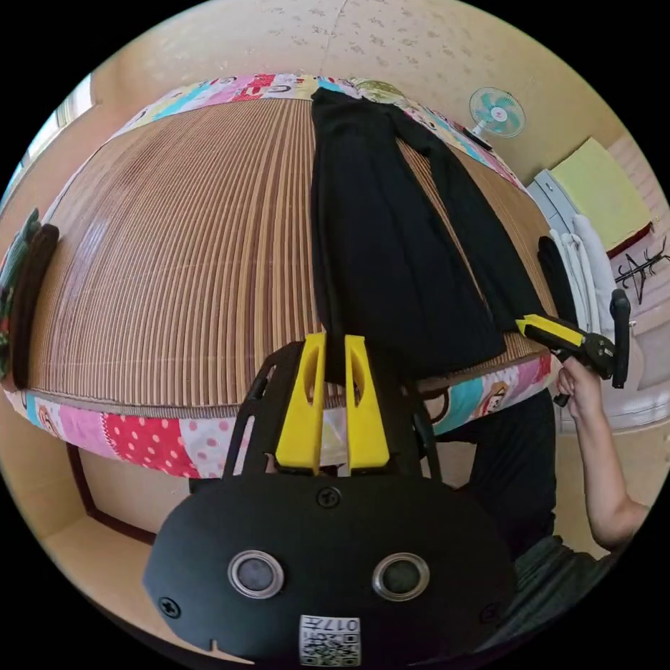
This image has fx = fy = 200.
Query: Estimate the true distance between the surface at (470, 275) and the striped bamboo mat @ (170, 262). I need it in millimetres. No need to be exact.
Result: 373 millimeters
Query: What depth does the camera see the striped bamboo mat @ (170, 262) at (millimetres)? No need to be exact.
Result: 156 millimeters
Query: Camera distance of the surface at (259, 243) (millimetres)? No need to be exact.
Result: 182 millimeters
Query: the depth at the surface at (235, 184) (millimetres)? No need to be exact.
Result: 198 millimeters
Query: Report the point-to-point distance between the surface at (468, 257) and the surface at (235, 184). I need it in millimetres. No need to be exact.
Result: 345 millimeters
